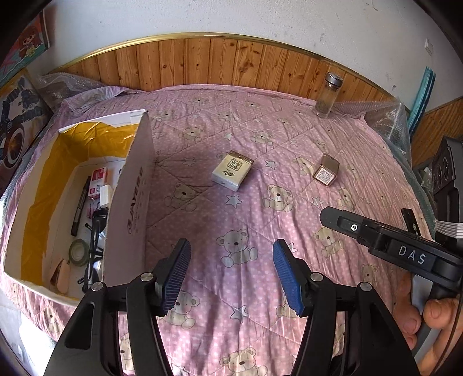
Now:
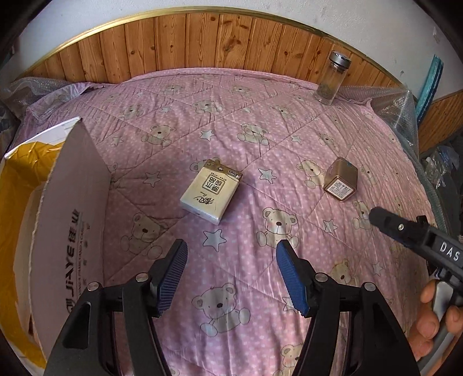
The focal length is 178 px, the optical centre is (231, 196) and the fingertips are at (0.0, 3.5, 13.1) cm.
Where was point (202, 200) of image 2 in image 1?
[227, 173]
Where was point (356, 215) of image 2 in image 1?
[339, 197]
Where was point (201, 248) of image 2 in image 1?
[225, 205]
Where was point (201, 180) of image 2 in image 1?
[226, 161]
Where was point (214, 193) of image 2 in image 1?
[235, 170]
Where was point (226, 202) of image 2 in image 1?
[242, 177]
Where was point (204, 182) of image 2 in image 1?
[228, 163]
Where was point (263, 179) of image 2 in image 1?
[268, 166]
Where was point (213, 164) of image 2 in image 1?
[234, 153]
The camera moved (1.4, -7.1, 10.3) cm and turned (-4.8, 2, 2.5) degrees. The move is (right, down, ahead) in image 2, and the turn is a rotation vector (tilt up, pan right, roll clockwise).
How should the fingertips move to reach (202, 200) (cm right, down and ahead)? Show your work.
Same point in image 1: (227, 173)
Lens distortion: small
With the camera's turn undone = (227, 173) rotated by (4.8, -2, -2.5) degrees = (219, 158)
Shift in y = 158 − 200 = -42 px
Pixels from centre = 158 − 196 = -38 px
Depth = (focal length × move down − pixels from centre × move ahead) / shift = (178 × (-7.1) − (-38) × 10.3) / (-42) = (-1263.8 − (-391.4)) / (-42) = -872.4 / (-42) = 20.8 cm
Right of the camera = (x − centre x) × depth / focal length = (202 − 231) × 20.8 / 178 = -3.4 cm
Down from the camera = (y − centre y) × depth / focal length = (200 − 196) × 20.8 / 178 = 0.5 cm
Offset = (right, down, depth) − fingertips = (-3.4, 0.5, 20.8) − (0.0, 3.5, 13.1) = (-3.4, -3.0, 7.7) cm
Between the fingers? no
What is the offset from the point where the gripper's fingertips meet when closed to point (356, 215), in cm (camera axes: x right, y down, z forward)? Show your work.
Same point in image 1: (339, 197)
Lens distortion: too large to triangulate
Estimated depth ≈ 25.5 cm
Right of the camera ≈ 21.8 cm
Down from the camera ≈ 3.4 cm
Offset = (right, down, depth) − fingertips = (21.8, 3.4, 25.5) − (0.0, 3.5, 13.1) = (21.8, -0.1, 12.4) cm
Between the fingers? no
